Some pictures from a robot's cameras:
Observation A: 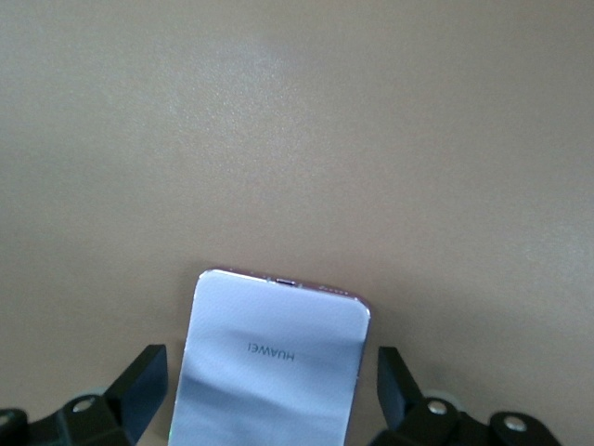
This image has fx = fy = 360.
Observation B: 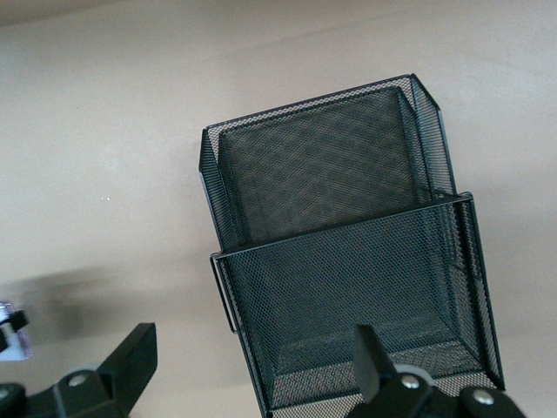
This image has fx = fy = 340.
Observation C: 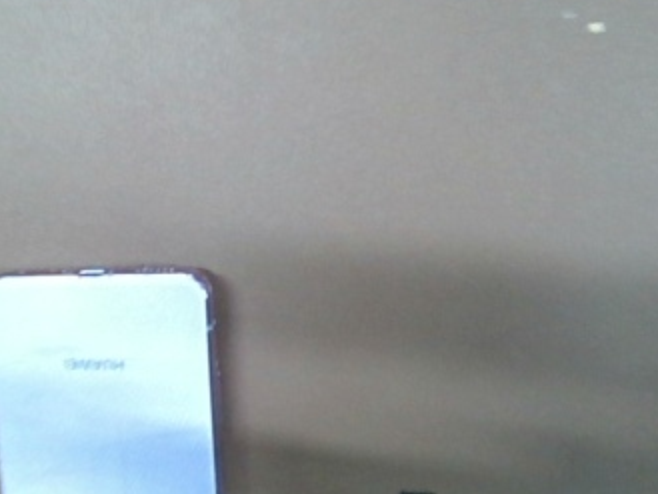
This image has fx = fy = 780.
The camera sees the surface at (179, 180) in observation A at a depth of 16.7 cm.
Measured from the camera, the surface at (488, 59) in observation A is 16.3 cm away.
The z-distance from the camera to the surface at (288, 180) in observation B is 46.1 cm.
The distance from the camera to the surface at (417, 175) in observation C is 25.1 cm.
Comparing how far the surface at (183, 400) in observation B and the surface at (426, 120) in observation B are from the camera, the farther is the surface at (183, 400) in observation B.
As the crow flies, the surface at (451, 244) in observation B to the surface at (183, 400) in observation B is 45.2 cm.
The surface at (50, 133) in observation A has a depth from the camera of 16.9 cm.
